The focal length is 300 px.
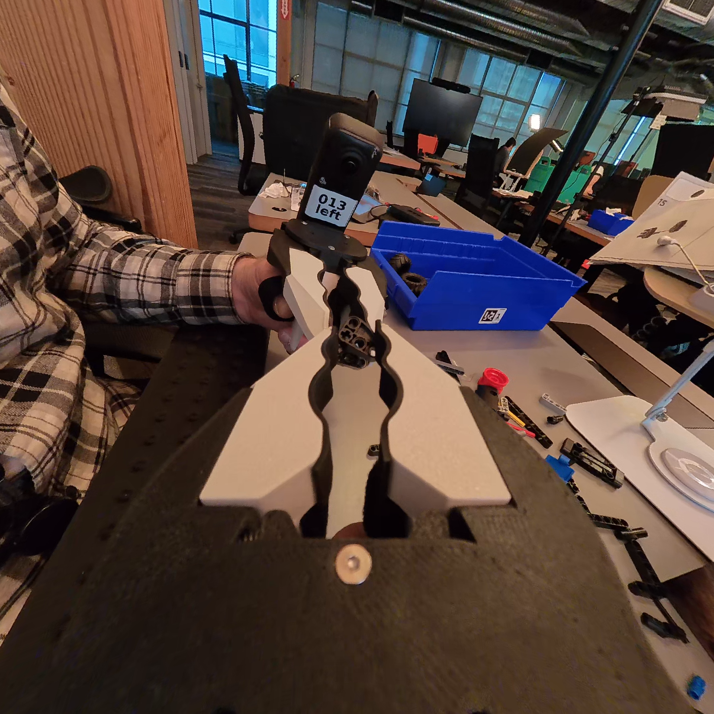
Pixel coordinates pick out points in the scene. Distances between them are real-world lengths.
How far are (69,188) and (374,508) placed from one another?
614 mm

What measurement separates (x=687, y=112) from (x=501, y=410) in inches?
96.37

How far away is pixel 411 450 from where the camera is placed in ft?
0.242

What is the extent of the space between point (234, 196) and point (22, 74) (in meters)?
3.476

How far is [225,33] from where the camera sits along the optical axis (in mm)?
4755

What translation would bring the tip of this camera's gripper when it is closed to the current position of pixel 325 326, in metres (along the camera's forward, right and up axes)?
(0.022, -0.019, 0.003)

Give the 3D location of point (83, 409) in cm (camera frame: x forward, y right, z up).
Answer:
(24.0, -21.9, -4.2)

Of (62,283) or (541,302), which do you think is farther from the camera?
(541,302)

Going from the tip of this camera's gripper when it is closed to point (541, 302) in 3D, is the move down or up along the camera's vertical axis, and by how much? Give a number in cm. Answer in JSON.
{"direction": "up", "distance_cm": 7.4}

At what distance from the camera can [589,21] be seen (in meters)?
4.242

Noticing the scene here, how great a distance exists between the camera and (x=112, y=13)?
0.387m

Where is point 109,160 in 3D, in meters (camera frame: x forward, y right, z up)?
(0.481, -0.397, 0.315)

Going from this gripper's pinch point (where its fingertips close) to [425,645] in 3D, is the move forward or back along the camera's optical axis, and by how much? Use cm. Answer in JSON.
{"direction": "back", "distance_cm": 11.1}

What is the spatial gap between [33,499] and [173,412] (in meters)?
0.093

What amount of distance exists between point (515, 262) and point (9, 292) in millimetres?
688

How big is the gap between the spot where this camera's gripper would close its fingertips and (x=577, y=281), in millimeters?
501

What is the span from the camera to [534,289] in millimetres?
458

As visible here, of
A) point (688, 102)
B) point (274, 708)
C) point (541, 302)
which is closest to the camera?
point (274, 708)

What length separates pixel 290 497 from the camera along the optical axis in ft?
0.218

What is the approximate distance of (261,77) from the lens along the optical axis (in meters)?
4.978

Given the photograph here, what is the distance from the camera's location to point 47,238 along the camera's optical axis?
0.272 m

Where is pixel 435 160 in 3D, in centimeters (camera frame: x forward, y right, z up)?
(425.5, 111.7, 278.6)

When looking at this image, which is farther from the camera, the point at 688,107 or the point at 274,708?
the point at 688,107

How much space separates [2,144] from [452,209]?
120.7cm

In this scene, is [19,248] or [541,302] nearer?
[19,248]

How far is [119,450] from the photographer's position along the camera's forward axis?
8.63 inches

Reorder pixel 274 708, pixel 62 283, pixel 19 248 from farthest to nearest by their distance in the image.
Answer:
1. pixel 62 283
2. pixel 19 248
3. pixel 274 708
